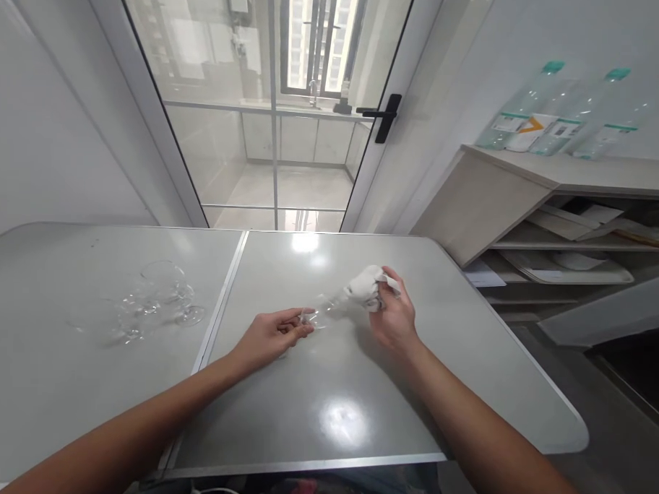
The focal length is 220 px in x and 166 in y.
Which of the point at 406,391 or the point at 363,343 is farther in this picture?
the point at 363,343

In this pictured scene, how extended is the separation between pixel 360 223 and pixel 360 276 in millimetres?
759

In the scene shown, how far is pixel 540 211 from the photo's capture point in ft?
2.40

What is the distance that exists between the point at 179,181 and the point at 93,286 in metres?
0.60

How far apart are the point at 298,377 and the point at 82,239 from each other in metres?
0.68

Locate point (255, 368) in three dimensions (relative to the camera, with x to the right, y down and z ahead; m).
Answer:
(-0.107, 0.231, 0.320)

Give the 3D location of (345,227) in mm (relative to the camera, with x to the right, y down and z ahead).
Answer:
(81, -137, 1174)

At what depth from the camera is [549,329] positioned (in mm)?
1295

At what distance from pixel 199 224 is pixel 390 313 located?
1.01 metres

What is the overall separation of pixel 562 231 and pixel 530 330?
40.68 inches

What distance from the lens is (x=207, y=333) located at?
1.342 ft

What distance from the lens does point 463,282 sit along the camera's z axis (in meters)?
0.62

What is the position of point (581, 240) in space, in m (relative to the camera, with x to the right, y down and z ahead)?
(0.734, -0.026, 0.713)

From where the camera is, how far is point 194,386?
29.6 cm

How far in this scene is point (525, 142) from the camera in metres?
0.61

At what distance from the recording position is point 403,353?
35.0 centimetres

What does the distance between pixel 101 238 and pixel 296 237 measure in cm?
245.3

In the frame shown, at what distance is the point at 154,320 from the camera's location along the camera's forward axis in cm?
41.5

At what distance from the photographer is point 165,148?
2.342 feet
